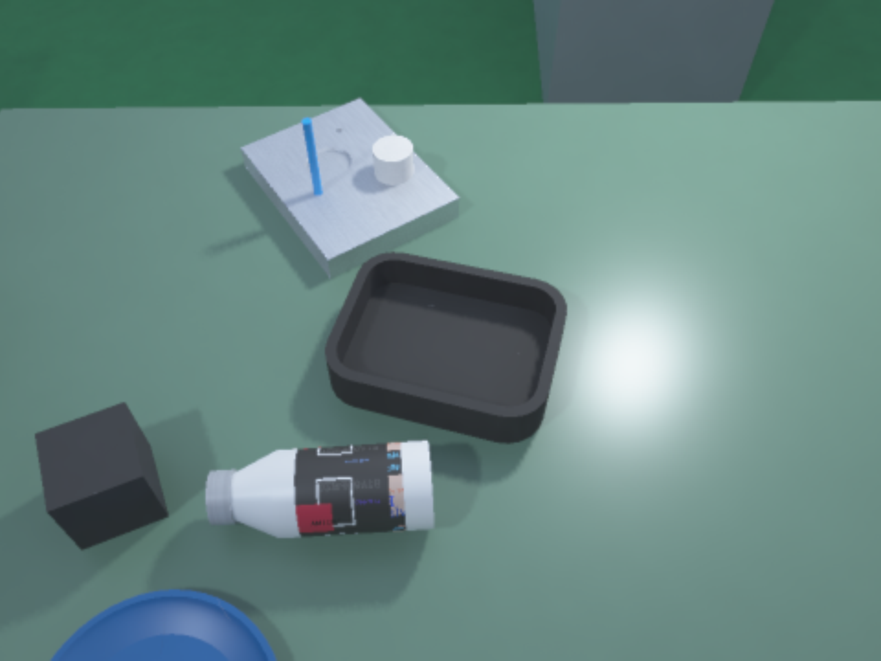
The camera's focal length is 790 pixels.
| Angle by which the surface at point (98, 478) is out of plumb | 90 degrees |
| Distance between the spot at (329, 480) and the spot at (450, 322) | 158 millimeters |
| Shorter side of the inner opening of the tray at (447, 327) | 94 millimeters |
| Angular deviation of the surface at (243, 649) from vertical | 65 degrees |
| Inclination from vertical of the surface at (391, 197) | 90 degrees |
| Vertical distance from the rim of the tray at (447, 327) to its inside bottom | 24 millimeters |
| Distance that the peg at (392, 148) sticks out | 23 millimeters |
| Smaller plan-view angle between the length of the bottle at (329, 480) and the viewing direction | 85 degrees |
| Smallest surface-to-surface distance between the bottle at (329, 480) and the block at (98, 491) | 31 millimeters |
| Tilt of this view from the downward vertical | 38 degrees |
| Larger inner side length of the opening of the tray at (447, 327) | 125 millimeters |
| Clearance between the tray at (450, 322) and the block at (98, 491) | 118 millimeters |
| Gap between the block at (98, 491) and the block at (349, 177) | 171 millimeters |
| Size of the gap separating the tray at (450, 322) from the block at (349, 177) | 25 millimeters |
